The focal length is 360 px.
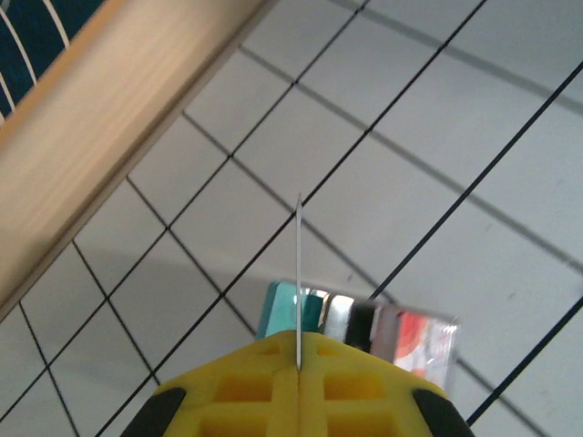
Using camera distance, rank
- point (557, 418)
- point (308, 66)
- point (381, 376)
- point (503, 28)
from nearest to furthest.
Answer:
1. point (381, 376)
2. point (557, 418)
3. point (503, 28)
4. point (308, 66)

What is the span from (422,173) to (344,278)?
10.6 cm

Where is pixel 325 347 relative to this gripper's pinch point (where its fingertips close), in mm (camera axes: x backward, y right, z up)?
(12, 7, 5)

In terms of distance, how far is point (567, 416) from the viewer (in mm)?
218

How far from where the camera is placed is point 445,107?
302mm

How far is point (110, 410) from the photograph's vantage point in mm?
338

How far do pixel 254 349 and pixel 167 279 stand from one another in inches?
11.85

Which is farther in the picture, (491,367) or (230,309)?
(230,309)

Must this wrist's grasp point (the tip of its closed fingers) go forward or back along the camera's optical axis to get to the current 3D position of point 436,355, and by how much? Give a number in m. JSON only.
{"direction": "forward", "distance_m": 0.137}

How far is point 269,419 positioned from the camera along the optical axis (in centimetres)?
5.6

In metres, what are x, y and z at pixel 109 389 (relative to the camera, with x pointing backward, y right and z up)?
(-0.345, -0.174, -0.163)

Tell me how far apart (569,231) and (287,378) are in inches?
10.34

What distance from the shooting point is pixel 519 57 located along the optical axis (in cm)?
29.1

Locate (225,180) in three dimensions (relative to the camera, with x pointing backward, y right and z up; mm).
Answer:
(-365, -65, 40)

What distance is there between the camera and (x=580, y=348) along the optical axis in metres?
0.23

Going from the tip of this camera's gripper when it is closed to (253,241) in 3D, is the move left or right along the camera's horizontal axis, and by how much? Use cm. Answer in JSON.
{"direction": "left", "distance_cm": 3.5}

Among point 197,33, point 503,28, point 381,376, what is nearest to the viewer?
point 381,376

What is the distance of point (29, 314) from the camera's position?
414 millimetres

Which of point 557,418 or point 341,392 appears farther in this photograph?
point 557,418

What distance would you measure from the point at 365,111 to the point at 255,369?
0.977ft

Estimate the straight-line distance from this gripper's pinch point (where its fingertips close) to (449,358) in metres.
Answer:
0.20

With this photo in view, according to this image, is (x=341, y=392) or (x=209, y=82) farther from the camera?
(x=209, y=82)

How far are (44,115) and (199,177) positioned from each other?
0.17 metres

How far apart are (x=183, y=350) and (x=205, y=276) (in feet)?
0.23

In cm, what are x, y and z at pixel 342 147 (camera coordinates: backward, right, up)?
(-32.7, 4.7, 6.7)

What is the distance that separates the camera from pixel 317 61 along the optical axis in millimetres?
365

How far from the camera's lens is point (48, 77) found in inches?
13.50
